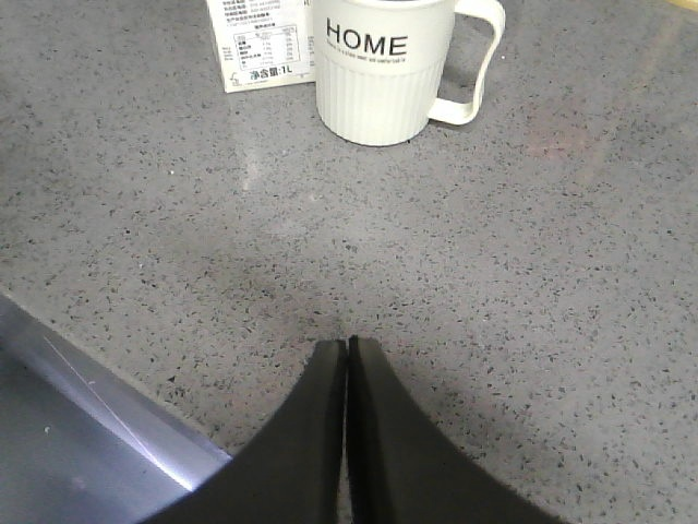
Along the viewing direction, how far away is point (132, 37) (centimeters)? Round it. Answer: 39cm.
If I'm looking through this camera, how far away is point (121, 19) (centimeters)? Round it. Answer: 40cm.
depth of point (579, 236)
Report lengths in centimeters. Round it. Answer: 30cm.
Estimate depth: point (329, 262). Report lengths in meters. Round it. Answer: 0.28m.
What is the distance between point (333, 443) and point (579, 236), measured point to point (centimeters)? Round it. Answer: 26cm.
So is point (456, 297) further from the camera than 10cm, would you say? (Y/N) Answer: Y.
